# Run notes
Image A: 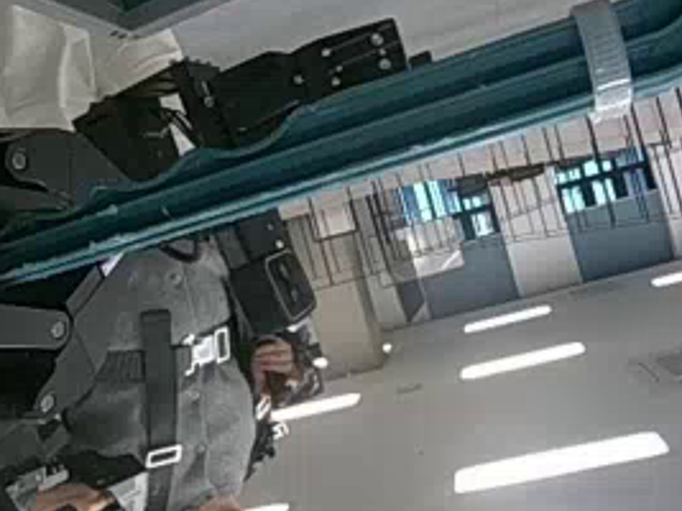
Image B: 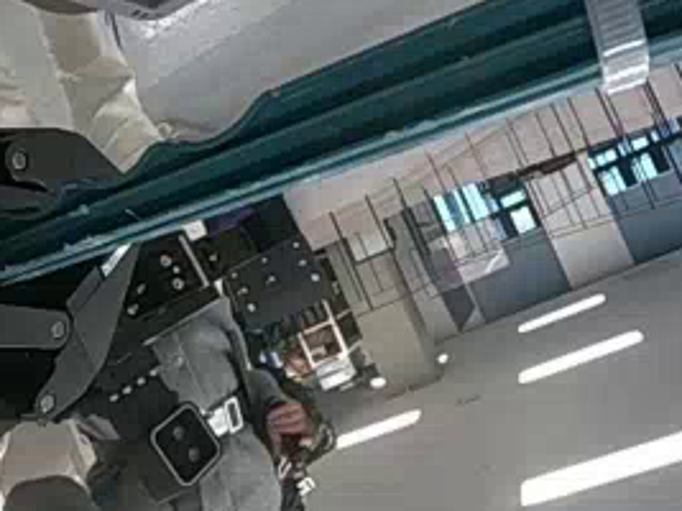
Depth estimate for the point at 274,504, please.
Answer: about 1.15 m
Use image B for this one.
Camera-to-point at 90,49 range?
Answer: about 1.33 m
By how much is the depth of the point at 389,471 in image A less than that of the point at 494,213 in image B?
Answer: 3.66 m
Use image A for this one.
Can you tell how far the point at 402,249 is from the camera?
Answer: about 7.80 m
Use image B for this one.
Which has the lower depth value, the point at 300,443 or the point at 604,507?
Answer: the point at 300,443
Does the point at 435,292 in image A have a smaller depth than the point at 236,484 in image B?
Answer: no
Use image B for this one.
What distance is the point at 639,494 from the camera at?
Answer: about 2.76 m
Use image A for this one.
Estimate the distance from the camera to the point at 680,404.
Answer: about 3.40 m
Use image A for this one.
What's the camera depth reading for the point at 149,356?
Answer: about 0.99 m
